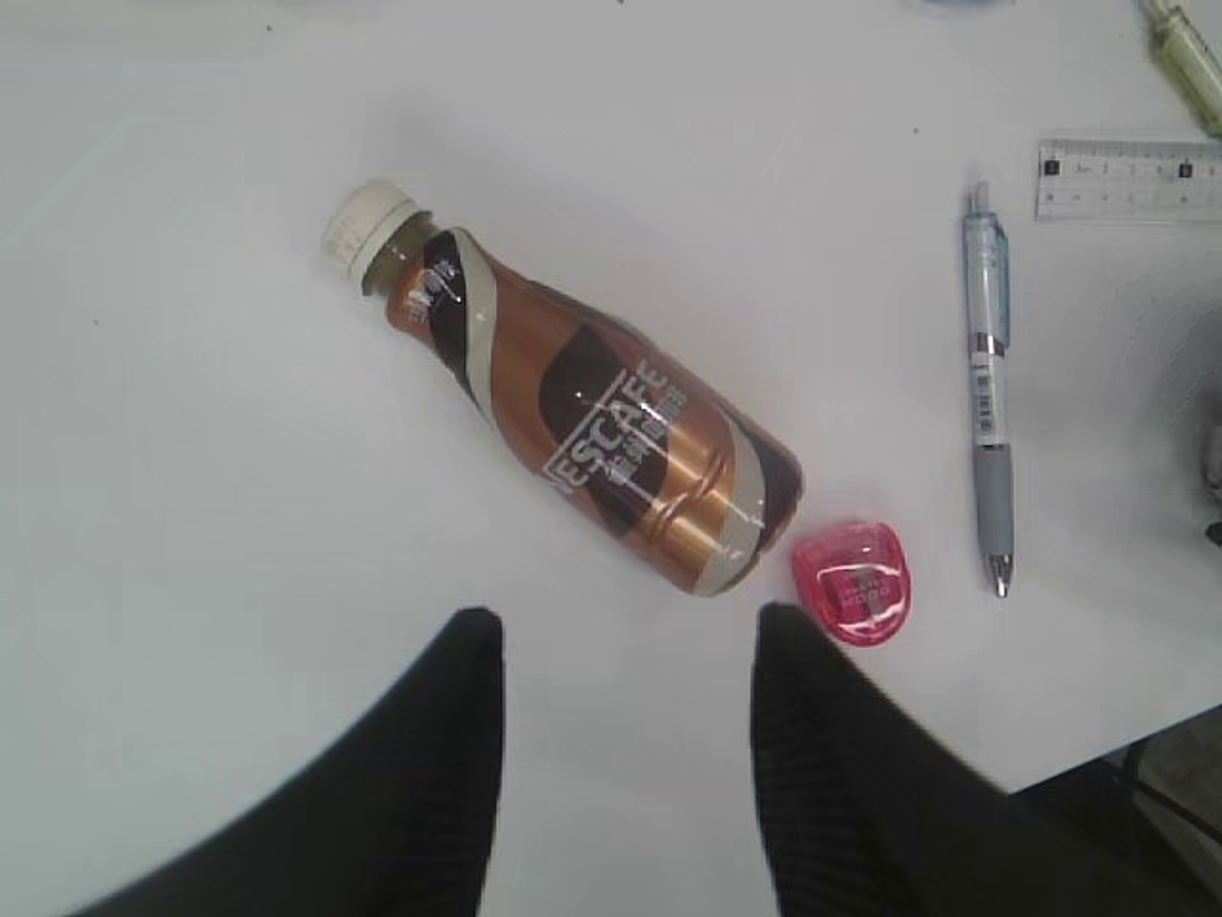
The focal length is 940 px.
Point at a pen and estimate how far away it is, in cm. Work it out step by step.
Position in the image: (988, 409)
Edge pixels: (983, 184), (992, 583)
Apparent span = √((992 − 983)² + (583 − 184)²) = 399 px
Real span ≈ 14.5 cm
Depth = focal length × real span ÷ apparent span = 940 × 14.5 ÷ 399 = 34.2 cm
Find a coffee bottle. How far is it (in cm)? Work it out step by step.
Position in the image: (575, 430)
Edge pixels: (343, 206), (768, 547)
Apparent span = √((768 − 343)² + (547 − 206)²) = 545 px
Real span ≈ 16.4 cm
Depth = focal length × real span ÷ apparent span = 940 × 16.4 ÷ 545 = 28.3 cm
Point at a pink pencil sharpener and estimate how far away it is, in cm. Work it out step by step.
Position in the image: (854, 583)
Edge pixels: (838, 523), (869, 645)
Apparent span = √((869 − 838)² + (645 − 523)²) = 126 px
Real span ≈ 4.3 cm
Depth = focal length × real span ÷ apparent span = 940 × 4.3 ÷ 126 = 32.1 cm
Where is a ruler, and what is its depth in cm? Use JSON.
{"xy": [1131, 176], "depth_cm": 34.8}
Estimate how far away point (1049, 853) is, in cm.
6.9
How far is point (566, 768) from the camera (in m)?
0.333
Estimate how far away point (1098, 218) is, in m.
0.351
